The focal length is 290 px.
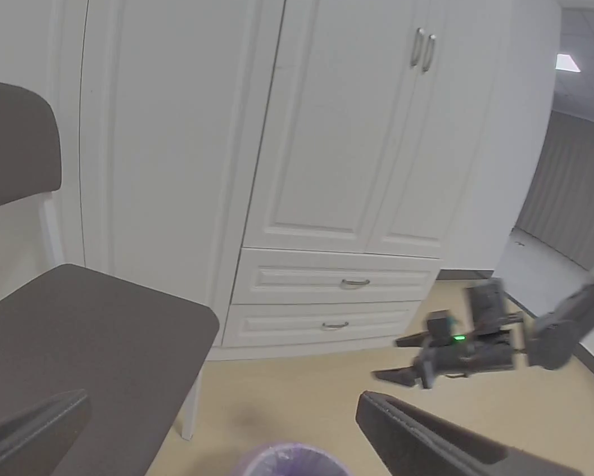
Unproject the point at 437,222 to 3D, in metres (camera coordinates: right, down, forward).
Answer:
(0.491, -0.056, 1.004)

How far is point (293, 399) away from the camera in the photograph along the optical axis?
0.864 m

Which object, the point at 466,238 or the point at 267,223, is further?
the point at 466,238

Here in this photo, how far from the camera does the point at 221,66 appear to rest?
0.544 metres

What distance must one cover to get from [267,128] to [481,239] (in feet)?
7.004

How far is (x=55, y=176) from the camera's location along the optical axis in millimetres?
420

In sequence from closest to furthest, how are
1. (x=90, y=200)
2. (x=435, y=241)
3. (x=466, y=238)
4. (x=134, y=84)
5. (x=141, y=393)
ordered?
(x=141, y=393) < (x=134, y=84) < (x=90, y=200) < (x=435, y=241) < (x=466, y=238)

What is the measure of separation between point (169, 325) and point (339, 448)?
0.658 meters

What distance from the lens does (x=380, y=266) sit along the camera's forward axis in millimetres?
970

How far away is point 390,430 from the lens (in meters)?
0.073

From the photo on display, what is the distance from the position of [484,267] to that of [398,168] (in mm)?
2049

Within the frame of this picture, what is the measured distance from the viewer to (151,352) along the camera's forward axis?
1.182ft

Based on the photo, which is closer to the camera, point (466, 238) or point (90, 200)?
point (90, 200)

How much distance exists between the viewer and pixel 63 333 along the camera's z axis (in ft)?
1.060

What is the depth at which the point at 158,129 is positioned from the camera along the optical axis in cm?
54.5

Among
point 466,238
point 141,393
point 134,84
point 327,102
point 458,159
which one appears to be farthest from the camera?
point 466,238

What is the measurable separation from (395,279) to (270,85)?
758mm

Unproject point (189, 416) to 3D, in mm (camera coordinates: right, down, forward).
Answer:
(-236, 426, 582)

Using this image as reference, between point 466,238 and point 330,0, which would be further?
point 466,238

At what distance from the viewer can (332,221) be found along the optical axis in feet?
2.711

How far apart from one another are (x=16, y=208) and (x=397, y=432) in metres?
0.772

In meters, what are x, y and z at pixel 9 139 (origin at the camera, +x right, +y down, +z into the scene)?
(-0.439, -0.169, 0.302)

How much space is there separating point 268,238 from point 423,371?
49.2 centimetres
